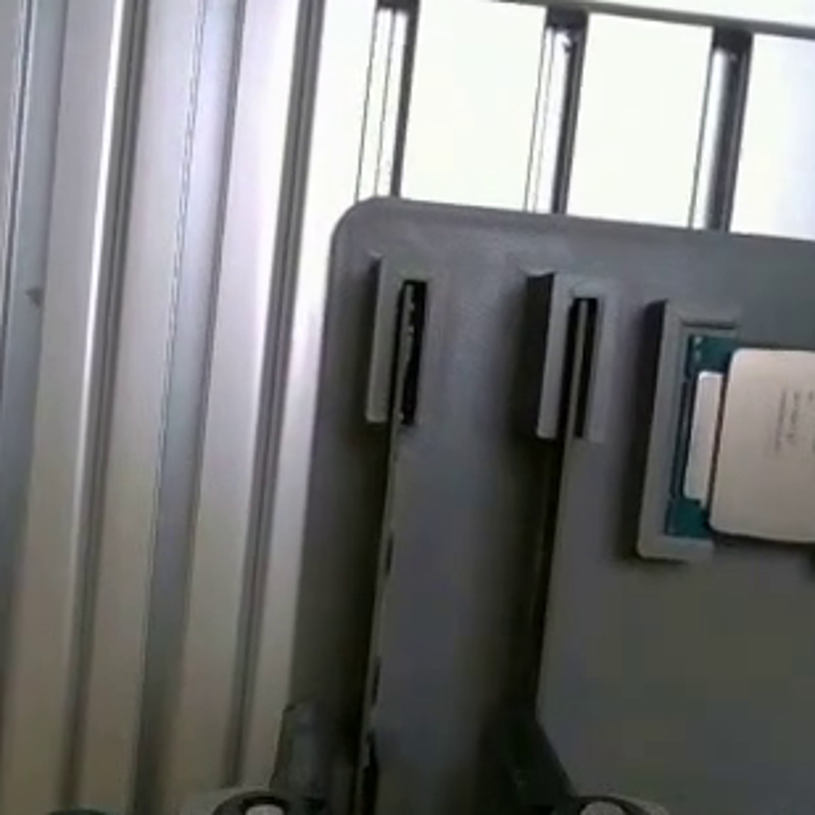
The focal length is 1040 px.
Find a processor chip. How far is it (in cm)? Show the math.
Location: (797, 476)
Edges: (795, 543), (813, 351)
Span in the image = sqrt((813 - 795)^2 + (543 - 351)^2) = 193 px
Real span: about 4.3 cm
Distance from the camera = focal length * real span / span in the image = 1040 * 4.3 / 193 = 23.2 cm
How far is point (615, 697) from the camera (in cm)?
24.6
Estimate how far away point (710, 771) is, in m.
0.249
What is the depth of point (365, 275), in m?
0.240
